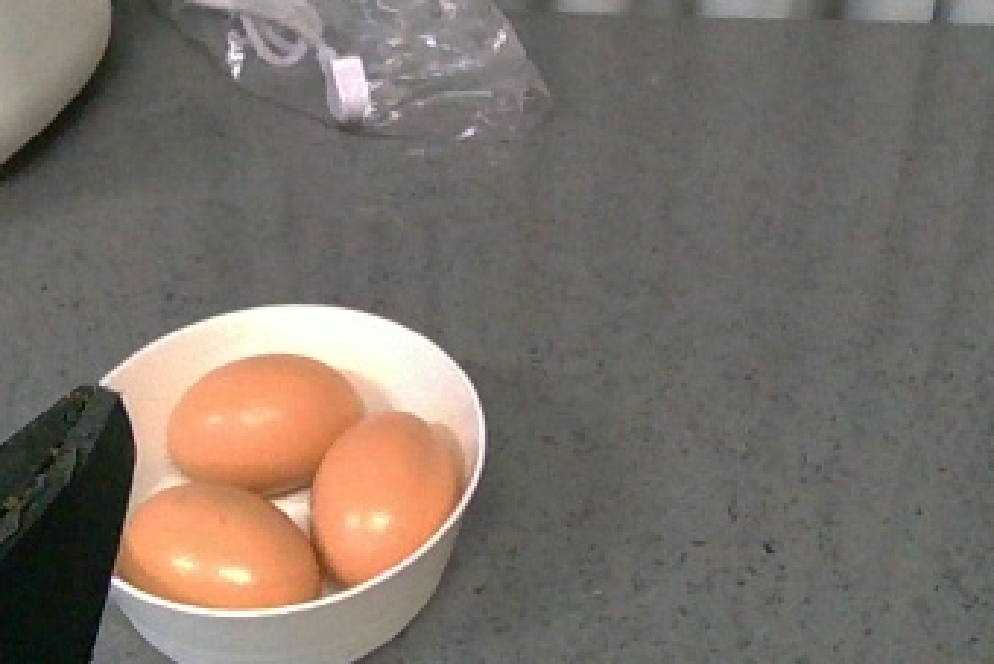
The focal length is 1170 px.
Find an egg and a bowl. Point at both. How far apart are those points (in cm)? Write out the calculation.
Egg: at (261, 419), depth ≈ 34.4 cm
Bowl: at (399, 367), depth ≈ 36.7 cm
Difference across the image ≈ 4.1 cm
Depth difference = 36.7 - 34.4 = 2.3 cm
Straight-line distance = √(difference across the image² + depth difference²) = √(4.1² + 2.3²) = 4.7 cm
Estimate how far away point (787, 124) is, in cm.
58.4
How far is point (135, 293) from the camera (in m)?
0.46
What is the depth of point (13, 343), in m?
0.43
